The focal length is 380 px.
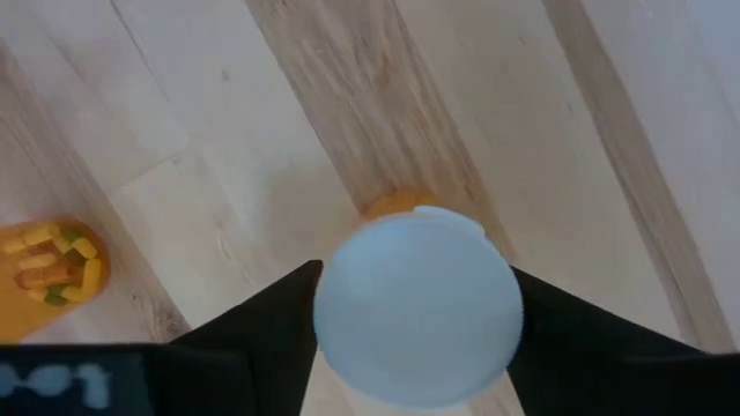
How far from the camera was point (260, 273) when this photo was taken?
15.1 cm

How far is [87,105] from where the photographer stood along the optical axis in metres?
0.141

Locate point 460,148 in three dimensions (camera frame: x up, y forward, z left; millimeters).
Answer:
(23, 136, -32)

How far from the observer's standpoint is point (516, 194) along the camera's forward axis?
0.139 m

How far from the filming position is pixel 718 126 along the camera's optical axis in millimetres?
130

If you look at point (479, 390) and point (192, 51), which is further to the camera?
point (192, 51)

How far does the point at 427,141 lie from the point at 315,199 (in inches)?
1.86

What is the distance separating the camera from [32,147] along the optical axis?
0.479 feet

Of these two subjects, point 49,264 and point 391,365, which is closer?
point 391,365

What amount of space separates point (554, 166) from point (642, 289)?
60 mm

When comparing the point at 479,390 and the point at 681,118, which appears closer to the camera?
the point at 479,390

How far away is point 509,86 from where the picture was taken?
13.1 cm

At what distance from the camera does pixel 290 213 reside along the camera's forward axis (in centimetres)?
14.5

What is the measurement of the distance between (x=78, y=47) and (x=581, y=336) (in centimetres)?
18.2

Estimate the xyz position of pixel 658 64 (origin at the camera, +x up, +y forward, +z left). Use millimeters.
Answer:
(50, 127, -98)

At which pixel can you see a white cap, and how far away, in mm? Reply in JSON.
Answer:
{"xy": [416, 305], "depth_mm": 80}

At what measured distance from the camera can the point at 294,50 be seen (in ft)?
0.437

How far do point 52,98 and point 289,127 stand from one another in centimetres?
9.3
